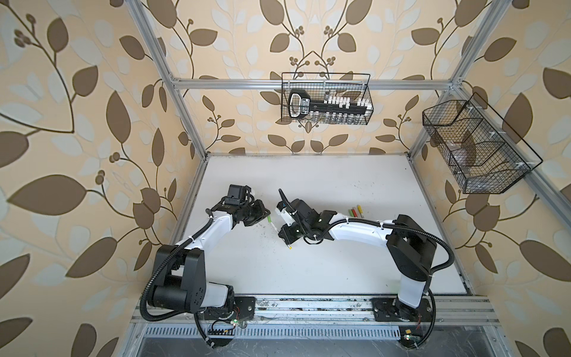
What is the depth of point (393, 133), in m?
1.165
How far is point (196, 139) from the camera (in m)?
1.189
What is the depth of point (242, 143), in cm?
123.1
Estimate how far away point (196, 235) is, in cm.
51.1
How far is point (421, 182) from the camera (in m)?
1.165
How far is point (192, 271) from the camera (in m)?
0.435
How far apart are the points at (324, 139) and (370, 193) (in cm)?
37.8
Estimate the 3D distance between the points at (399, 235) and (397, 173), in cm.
70.9
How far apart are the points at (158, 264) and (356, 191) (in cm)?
88.5
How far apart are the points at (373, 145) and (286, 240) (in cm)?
77.8
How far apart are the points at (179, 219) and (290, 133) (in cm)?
69.6
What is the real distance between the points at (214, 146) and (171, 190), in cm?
37.7
